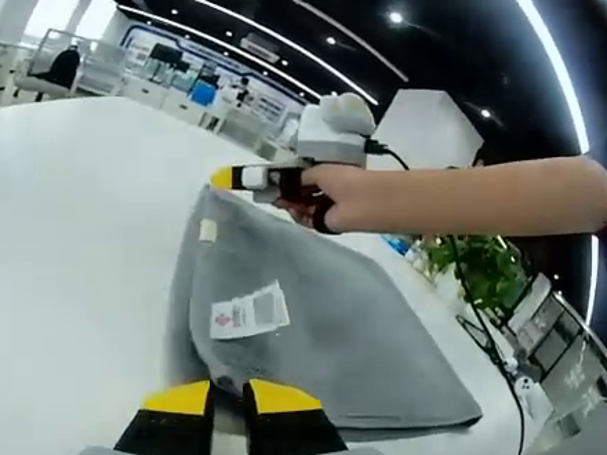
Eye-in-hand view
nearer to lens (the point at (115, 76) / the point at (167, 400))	the point at (167, 400)
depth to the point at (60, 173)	19.1 centimeters
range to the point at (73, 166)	21.7 centimeters
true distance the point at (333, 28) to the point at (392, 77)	126.2 centimeters
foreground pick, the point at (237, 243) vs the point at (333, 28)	the point at (237, 243)
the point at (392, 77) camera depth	432.5 centimeters
